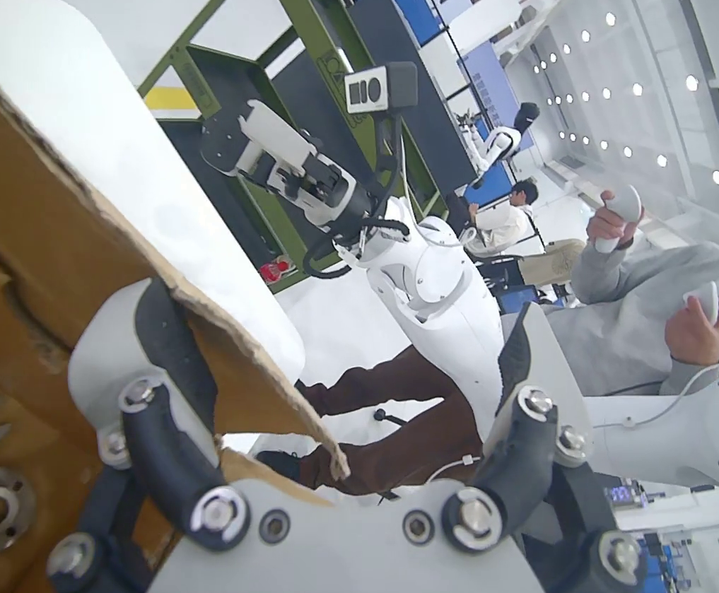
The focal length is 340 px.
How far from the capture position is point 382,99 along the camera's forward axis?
27.3 cm

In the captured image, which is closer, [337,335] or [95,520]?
[95,520]

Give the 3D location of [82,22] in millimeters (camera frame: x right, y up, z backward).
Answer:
(-362, 357, -389)

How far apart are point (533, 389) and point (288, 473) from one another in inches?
45.70

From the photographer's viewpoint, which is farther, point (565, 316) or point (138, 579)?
point (565, 316)

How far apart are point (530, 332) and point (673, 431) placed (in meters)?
0.362

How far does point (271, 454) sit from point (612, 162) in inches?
283.11

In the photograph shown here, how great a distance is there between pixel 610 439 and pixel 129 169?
627 millimetres

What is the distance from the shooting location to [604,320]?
2.335 ft

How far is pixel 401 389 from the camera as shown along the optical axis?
997mm

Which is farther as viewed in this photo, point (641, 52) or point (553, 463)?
point (641, 52)

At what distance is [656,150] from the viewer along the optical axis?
4.774 metres

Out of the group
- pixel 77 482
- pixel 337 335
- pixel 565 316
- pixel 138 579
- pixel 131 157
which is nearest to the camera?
pixel 138 579

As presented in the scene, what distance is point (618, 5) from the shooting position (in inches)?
160.47

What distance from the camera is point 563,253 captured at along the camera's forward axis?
2688 mm

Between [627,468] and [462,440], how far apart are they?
0.471 meters

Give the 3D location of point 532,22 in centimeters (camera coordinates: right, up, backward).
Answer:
(248.2, 391.8, -456.8)

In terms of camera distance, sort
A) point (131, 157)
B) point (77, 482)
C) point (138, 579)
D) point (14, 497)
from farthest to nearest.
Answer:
1. point (131, 157)
2. point (77, 482)
3. point (14, 497)
4. point (138, 579)

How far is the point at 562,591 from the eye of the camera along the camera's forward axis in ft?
0.213

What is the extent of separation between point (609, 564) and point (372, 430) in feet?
5.474

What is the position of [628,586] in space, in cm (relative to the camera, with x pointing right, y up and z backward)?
(5.5, -5.9, -6.4)

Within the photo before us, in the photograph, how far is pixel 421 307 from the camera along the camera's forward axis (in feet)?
1.272

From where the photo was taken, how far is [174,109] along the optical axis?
1310mm
